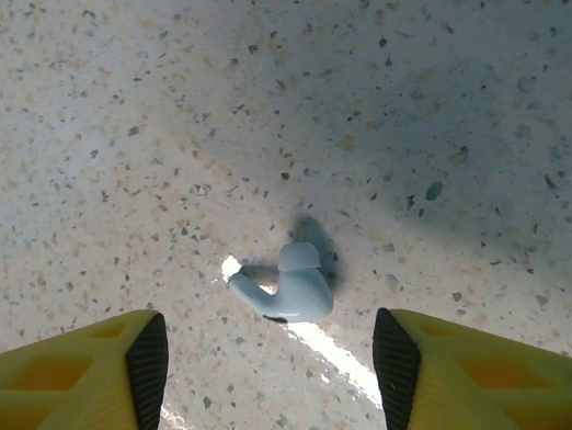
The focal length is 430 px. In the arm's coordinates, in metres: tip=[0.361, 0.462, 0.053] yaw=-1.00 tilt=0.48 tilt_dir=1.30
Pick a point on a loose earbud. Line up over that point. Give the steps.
Loose earbud: pixel (293, 287)
Spot straight below the gripper: (305, 280)
Offset right in the picture ≈ -0.004 m
Offset up in the picture ≈ -0.002 m
Picture right, in the arm's axes = (cos(yaw), sin(yaw)) = (cos(-1.00), sin(-1.00)) = (0.540, -0.841)
Picture up, in the arm's axes = (-sin(yaw), cos(yaw)) = (0.841, 0.540)
Move = offset right × picture right + offset up × picture up = -0.004 × (0.540, -0.841) + (-0.002) × (0.841, 0.540) = (-0.004, 0.002) m
Target = tip + move = (0.361, 0.462) + (-0.004, 0.002) = (0.357, 0.464) m
Distance to move = √((-0.004)² + 0.002²) = 0.004 m
Lined up already (within 0.02 m)? 0.004 < 0.02, so yes
